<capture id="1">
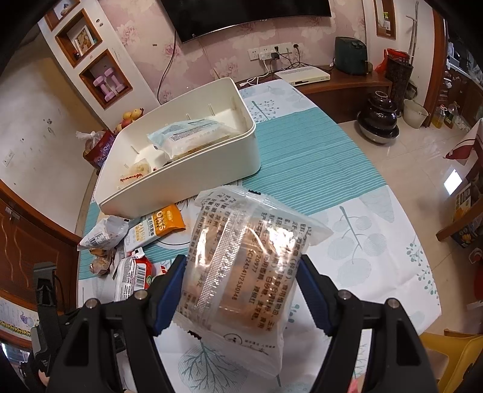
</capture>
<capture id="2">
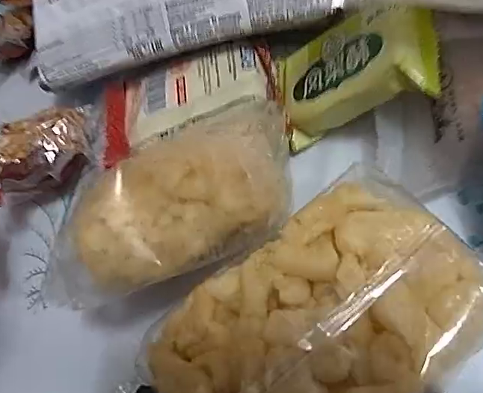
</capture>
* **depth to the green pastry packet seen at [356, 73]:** 5.1 inches
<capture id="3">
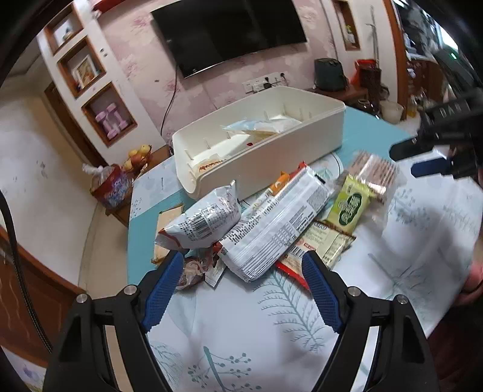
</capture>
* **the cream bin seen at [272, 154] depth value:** 10.5 inches
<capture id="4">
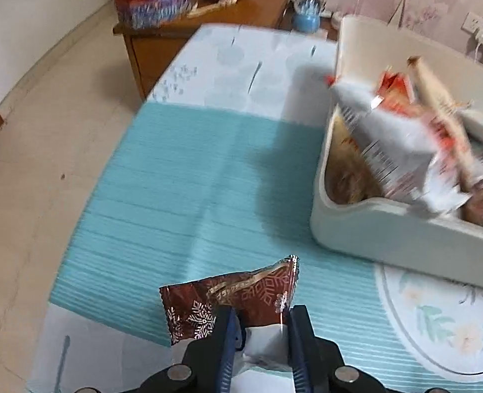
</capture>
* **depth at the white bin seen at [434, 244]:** 6.6 inches
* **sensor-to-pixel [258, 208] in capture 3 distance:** 8.5 inches
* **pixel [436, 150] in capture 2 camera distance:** 5.0 inches
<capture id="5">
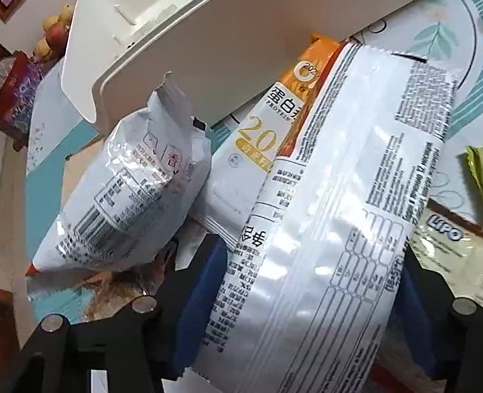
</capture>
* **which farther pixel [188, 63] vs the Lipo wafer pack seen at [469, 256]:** Pixel [188, 63]
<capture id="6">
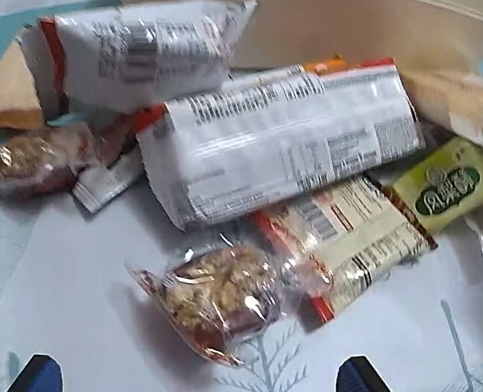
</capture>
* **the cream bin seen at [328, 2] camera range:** 9.5 inches
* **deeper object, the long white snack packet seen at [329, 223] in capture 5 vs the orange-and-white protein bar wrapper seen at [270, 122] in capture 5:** The orange-and-white protein bar wrapper
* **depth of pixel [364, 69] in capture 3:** 41.1 inches
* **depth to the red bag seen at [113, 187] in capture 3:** 33.1 inches
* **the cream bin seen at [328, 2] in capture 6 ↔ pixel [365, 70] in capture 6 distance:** 2.5 inches
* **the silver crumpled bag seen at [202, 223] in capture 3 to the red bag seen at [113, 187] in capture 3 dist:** 36.0 inches
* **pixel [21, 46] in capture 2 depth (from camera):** 8.1 inches
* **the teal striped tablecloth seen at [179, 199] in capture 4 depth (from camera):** 10.0 inches
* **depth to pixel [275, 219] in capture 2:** 4.6 inches
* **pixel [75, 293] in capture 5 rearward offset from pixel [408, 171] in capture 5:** 5.4 inches
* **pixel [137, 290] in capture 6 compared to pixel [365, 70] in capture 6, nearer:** Pixel [137, 290] in capture 6
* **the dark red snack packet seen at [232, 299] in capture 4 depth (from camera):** 4.3 inches
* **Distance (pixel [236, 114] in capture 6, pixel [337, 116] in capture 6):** 2.2 inches
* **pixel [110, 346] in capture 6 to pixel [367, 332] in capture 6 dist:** 5.0 inches
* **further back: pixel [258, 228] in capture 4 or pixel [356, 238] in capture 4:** Pixel [258, 228] in capture 4
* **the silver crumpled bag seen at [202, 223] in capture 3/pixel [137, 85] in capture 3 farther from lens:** Pixel [137, 85] in capture 3
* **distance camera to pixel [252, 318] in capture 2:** 3.5 inches
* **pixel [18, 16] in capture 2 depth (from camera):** 7.9 inches
